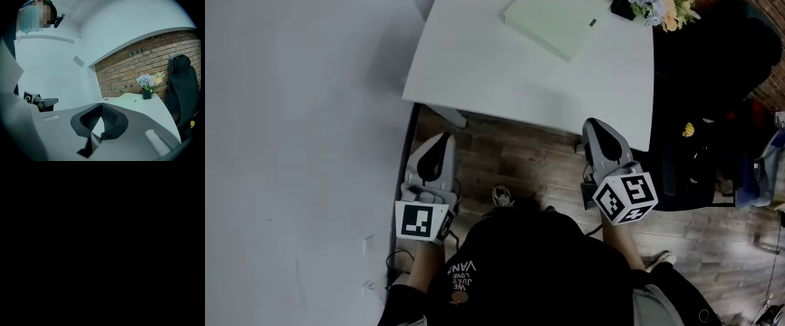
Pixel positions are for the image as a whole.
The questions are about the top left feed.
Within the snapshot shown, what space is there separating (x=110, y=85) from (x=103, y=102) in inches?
11.48

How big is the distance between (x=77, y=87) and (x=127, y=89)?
796 millimetres

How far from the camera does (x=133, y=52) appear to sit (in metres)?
0.50

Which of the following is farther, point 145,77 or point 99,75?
point 99,75

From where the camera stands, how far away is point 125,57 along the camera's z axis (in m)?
0.58

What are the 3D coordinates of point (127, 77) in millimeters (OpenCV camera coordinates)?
(349, -26, 606)

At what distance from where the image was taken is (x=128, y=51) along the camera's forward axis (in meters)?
0.54

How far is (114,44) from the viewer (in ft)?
1.63

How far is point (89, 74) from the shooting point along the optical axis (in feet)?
2.84

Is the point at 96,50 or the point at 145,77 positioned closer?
the point at 145,77

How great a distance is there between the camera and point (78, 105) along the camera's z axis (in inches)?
27.31

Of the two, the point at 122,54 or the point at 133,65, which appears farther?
the point at 122,54

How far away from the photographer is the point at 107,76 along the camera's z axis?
31.58 inches

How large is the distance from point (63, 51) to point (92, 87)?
2.976 feet

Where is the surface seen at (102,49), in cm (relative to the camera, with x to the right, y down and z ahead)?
(1.4, -42.6, 61.5)

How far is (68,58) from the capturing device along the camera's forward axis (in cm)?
75.2

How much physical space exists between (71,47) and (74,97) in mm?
1030

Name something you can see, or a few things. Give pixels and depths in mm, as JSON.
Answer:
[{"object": "folder", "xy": [133, 98], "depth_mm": 409}]
